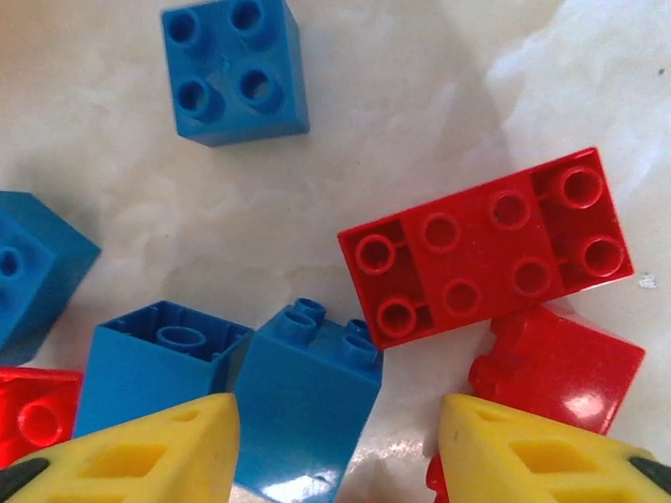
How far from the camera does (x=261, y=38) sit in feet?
0.327

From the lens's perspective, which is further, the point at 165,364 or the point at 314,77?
the point at 314,77

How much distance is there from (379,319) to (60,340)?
0.364 ft

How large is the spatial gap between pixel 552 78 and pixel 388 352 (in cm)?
8.9

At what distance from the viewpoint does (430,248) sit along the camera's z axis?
0.098 m

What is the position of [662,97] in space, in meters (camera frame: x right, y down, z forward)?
(0.086, -0.041, 0.110)

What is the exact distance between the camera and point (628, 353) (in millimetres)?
86

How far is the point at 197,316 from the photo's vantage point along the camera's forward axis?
0.126 metres

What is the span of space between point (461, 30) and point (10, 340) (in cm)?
15.6

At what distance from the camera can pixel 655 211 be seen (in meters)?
0.112

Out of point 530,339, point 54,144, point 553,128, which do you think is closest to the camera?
point 530,339

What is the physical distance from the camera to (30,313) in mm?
123

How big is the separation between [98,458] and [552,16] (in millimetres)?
142

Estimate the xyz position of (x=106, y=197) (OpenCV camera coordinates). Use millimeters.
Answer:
(-73, -17, 133)

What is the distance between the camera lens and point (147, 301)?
13.5 cm

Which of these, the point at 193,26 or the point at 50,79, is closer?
the point at 193,26

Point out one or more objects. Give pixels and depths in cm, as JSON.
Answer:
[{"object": "tilted blue brick", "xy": [304, 407], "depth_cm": 9.7}, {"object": "small red brick", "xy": [556, 369], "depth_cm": 8.8}]

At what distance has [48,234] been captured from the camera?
125 millimetres
